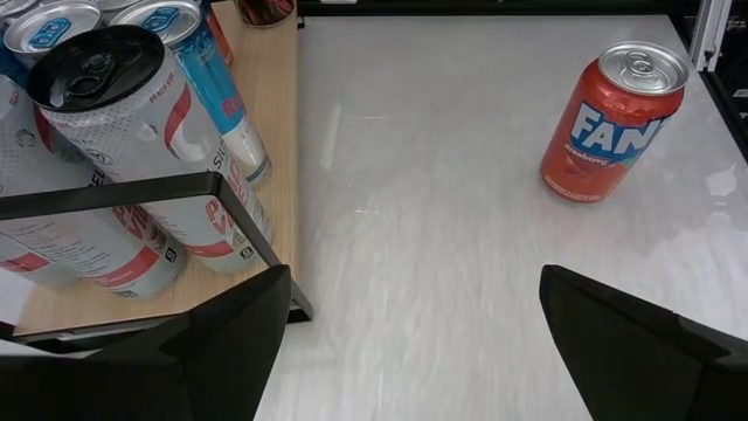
Question: From the wrist camera view, is the orange Fanta can on the gripper's left side?
Answer: no

Question: how far forward along the gripper's axis is the orange Fanta can relative to the finger tips
Answer: The forward offset of the orange Fanta can from the gripper's fingertips along the tool axis is 0.166 m.

